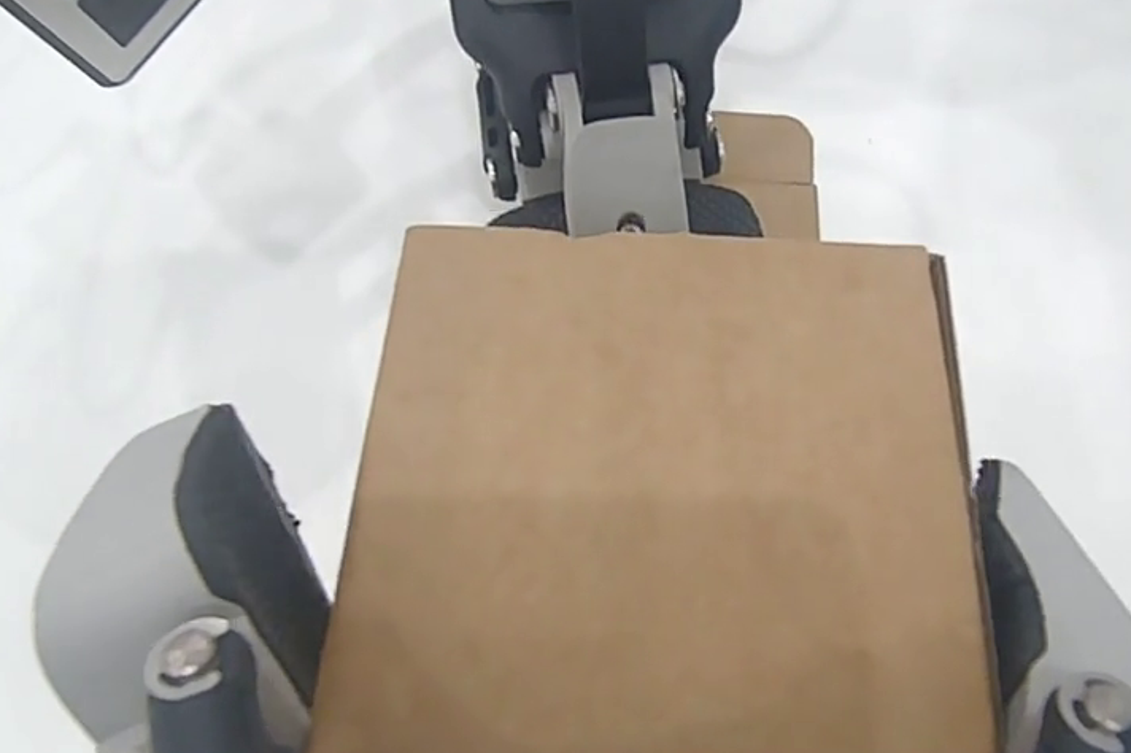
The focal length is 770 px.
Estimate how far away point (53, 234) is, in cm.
21.0
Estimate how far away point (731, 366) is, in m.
0.107
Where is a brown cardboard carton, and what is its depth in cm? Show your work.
Position in the image: (661, 537)
Edges: (353, 510), (973, 532)
Size in the image = sqrt((973 - 353)**2 + (532 - 510)**2) = 620 px
Actual size ~ 8.0 cm
Distance = focal length * actual size / size in the image = 770 * 8.0 / 620 = 9.9 cm
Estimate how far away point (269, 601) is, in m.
0.091
